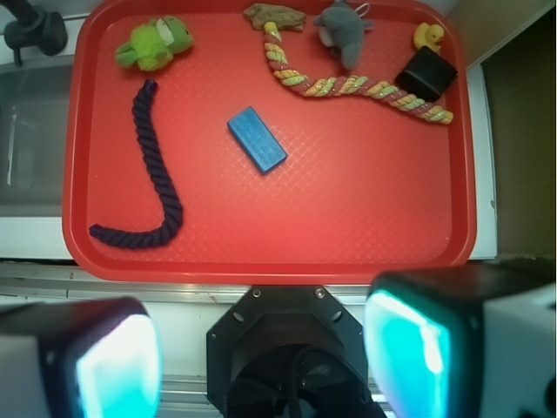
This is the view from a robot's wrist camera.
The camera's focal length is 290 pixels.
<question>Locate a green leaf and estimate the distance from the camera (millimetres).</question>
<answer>I can't find the green leaf in this picture.</answer>
<question>Estimate the camera's range to the block seen at x=257, y=139. Answer in a sentence.</question>
<answer>The depth is 282 millimeters.</answer>
<question>the depth at pixel x=345, y=282? Answer in a sentence.</question>
<answer>That's 274 millimeters.</answer>
<question>How far does the camera sit from pixel x=194, y=141? Tell me briefly.</question>
<answer>Estimated at 290 millimeters.</answer>
